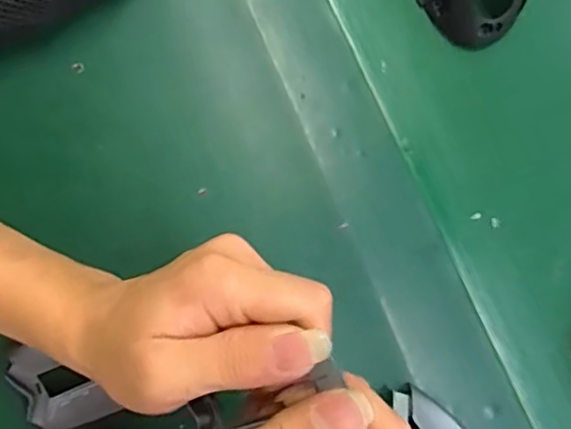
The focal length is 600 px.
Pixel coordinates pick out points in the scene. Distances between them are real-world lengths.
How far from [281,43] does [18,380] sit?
256 millimetres

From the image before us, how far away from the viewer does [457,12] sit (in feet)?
1.307

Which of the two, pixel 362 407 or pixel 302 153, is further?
pixel 302 153

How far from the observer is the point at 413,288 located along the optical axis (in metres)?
0.379

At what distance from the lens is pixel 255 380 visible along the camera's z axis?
232mm

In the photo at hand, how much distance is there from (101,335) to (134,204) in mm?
131

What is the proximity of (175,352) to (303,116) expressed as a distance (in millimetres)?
193

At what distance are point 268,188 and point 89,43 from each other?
0.491ft

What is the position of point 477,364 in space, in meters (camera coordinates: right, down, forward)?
(0.107, 0.083, 0.379)

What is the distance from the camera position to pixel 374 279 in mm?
381

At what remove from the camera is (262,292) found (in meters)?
0.233

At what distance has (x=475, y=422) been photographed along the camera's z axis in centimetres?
37.5

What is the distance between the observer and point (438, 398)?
0.368 meters

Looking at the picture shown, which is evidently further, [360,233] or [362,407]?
[360,233]

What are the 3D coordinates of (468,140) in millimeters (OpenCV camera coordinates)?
(117, -50, 412)

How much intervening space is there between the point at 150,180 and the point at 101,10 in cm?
11.7

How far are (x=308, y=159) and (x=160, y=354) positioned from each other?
184 mm

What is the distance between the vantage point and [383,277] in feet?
1.250

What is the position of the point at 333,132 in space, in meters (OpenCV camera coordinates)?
(0.029, -0.052, 0.381)

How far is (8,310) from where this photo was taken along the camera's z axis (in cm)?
27.4
